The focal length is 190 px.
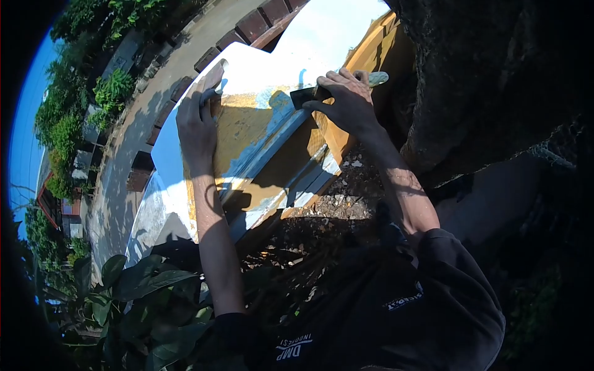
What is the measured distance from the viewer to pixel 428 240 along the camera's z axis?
0.866ft

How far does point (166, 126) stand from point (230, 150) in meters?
0.217

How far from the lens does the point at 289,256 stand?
1.412 meters

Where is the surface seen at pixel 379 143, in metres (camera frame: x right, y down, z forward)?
(0.135, -0.060, 0.301)

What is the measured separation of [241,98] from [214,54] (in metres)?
0.388

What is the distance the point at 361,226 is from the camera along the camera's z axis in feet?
4.439

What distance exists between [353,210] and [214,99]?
1.258 meters

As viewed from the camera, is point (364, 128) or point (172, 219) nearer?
point (364, 128)

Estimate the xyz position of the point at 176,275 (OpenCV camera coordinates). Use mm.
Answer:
(-224, 176, 258)

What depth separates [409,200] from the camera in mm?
296

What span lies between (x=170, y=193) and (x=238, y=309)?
0.364m

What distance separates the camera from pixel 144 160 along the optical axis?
0.692m

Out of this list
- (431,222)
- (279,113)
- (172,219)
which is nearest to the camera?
(431,222)

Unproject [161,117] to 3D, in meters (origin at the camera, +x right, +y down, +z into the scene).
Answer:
(-0.525, -0.234, 0.549)

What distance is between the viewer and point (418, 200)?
0.289 metres

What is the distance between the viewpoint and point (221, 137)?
13.93 inches

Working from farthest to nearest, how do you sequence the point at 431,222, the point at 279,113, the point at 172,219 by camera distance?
the point at 172,219
the point at 279,113
the point at 431,222

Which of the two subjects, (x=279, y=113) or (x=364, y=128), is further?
(x=279, y=113)

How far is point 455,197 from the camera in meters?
0.989

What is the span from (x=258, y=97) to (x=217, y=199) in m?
0.215

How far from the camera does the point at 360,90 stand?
29.5 cm

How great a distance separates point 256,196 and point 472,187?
4.573 feet
